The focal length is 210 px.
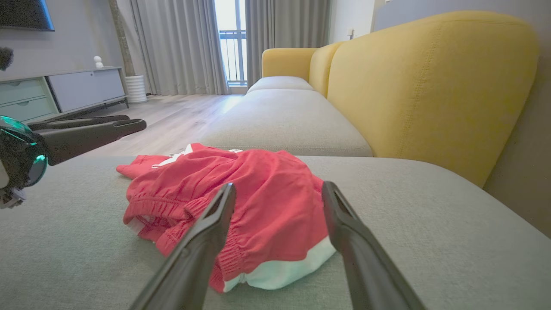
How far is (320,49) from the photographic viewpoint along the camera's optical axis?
1957 mm

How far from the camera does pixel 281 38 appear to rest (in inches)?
127.08

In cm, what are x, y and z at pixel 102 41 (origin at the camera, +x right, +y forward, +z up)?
(-224.6, 263.3, 169.7)

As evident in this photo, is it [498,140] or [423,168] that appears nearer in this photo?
[423,168]

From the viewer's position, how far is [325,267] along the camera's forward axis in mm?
208

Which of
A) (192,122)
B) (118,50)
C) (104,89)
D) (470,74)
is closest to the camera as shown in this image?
(470,74)

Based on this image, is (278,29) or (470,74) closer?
(470,74)

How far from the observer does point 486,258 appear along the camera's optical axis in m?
0.221

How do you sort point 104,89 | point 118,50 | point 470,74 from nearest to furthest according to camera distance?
point 470,74 → point 104,89 → point 118,50

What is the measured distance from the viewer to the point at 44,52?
77.66 inches

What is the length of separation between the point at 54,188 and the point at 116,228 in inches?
7.61

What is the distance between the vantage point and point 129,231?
0.804 feet

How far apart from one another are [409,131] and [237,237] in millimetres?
557

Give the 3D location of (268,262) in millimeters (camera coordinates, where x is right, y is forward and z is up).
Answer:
(-6, 179, -76)

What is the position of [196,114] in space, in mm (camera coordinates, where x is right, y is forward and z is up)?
(-905, 2401, 657)

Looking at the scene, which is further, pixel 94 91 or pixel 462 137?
pixel 94 91

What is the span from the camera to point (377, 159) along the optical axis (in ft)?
1.523

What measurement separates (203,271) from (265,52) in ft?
9.732

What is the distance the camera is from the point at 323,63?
5.322 ft

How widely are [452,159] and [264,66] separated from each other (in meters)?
2.549

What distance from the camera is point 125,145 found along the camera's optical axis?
157.1 cm

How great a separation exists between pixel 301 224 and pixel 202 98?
136.96 inches

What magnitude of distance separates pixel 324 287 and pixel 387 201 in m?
0.174
